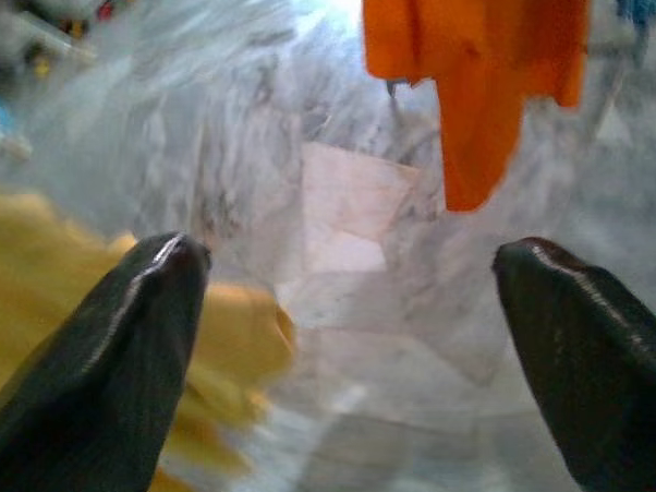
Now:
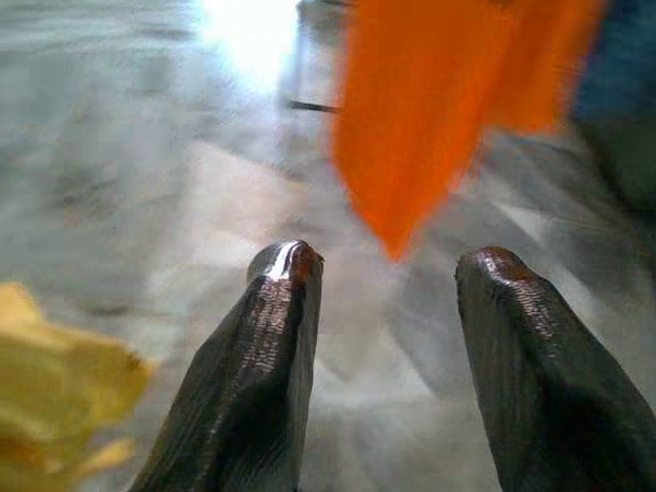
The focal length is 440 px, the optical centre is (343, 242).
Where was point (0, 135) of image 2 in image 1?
[152, 176]
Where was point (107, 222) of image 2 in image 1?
[237, 240]
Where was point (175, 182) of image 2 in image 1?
[291, 191]
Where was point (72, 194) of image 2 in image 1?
[208, 219]
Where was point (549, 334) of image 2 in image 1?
on the gripper
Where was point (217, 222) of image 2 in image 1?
[332, 225]
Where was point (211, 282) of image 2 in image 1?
[332, 288]
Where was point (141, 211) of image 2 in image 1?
[263, 225]
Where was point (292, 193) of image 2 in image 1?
[405, 181]
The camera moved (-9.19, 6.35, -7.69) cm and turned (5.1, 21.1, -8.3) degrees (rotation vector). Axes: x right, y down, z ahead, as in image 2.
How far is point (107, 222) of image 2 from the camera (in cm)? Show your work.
Match in image 1: (237, 240)
Lens distortion: small
With the camera's turn undone = (237, 240) rotated by (-5.1, -21.1, 8.3) degrees = (38, 251)
Disparity in x = 38 − 107 = -69 px
Pixels from centre = 38 − 343 = -305 px
Depth = (focal length × move right − pixels from centre × move ahead) / disparity = (440 × (-9.19) − (-305) × (-7.69)) / (-69) = (-4043.6 − 2345.45) / (-69) = -6389.05 / (-69) = 92.6 cm
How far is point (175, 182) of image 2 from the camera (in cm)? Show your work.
Match in image 1: (291, 191)
Lens distortion: small
With the camera's turn undone = (291, 191) rotated by (-5.1, -21.1, 8.3) degrees = (119, 207)
Disparity in x = 119 − 175 = -56 px
Pixels from centre = 119 − 343 = -224 px
Depth = (focal length × move right − pixels from centre × move ahead) / disparity = (440 × (-9.19) − (-224) × (-7.69)) / (-56) = (-4043.6 − 1722.56) / (-56) = -5766.16 / (-56) = 103.0 cm
